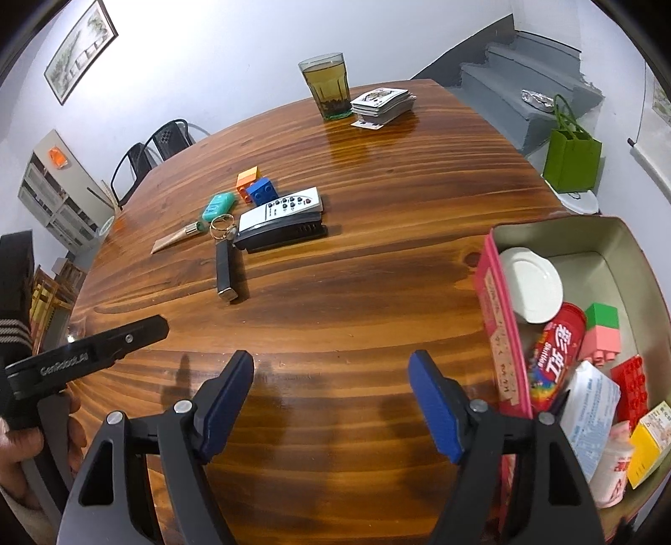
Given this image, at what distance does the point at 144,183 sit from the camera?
656 mm

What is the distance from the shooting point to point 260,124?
0.558 metres

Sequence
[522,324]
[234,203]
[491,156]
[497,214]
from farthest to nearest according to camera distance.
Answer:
[234,203], [491,156], [497,214], [522,324]

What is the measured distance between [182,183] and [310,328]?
501mm

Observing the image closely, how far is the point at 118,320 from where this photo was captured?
0.980ft

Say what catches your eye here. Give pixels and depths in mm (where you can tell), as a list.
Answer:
- white lid (531,285): 157 mm
- key ring (225,268)
- red packet (555,352)
- pink-sided tin (622,235)
- green bag (571,159)
- white remote (281,209): 292 mm

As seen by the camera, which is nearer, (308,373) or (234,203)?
(308,373)

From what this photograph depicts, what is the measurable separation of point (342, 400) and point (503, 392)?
11.6cm

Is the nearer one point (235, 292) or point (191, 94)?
point (235, 292)

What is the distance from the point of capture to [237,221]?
33.2 cm

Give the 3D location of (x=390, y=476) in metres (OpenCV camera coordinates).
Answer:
(0.038, 0.137, 0.132)

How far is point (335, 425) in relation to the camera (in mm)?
163

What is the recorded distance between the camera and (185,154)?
63.8 centimetres

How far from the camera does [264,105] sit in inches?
62.97

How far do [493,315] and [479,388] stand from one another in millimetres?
53

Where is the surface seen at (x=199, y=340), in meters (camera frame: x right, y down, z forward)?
(-0.141, 0.069, 0.235)

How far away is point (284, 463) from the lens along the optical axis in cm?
15.2

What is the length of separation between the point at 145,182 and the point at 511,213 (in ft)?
3.100
